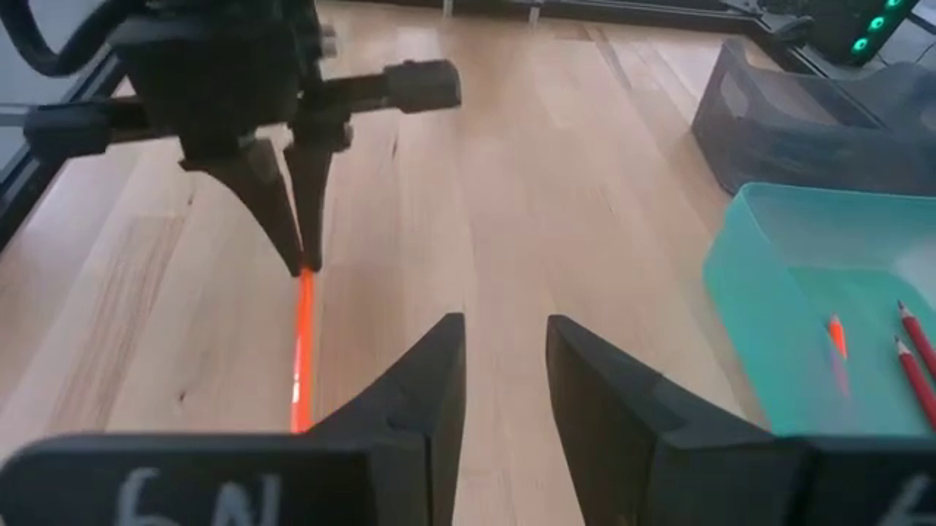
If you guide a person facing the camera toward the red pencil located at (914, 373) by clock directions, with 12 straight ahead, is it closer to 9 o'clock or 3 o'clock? 9 o'clock
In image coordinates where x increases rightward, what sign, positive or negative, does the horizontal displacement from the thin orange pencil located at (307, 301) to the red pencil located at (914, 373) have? positive
